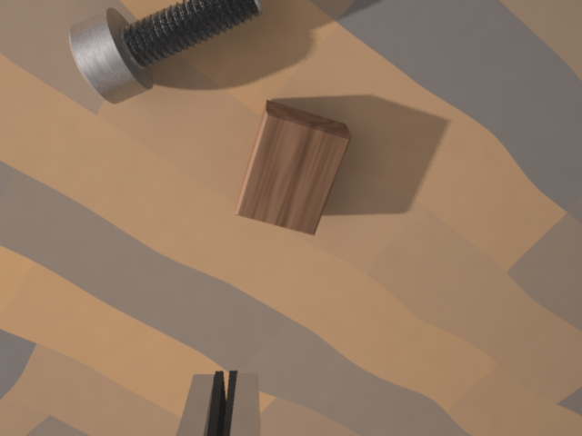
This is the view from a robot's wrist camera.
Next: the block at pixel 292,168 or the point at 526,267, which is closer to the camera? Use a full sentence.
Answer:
Comparing how far the block at pixel 292,168 and the point at 526,267 are from the camera, the nearer is the block at pixel 292,168.
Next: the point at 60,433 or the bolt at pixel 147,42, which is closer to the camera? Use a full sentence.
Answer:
Comparing how far the point at 60,433 and the bolt at pixel 147,42 are from the camera, the nearer is the bolt at pixel 147,42.
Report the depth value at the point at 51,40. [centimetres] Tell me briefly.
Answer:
The point at 51,40 sits 15 cm from the camera.
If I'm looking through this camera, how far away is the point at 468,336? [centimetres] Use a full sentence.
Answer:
The camera is separated from the point at 468,336 by 20 cm.
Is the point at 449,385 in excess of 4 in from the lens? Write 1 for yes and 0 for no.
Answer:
1
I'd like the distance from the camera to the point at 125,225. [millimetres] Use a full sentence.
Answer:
From where the picture was taken, the point at 125,225 is about 177 mm away.
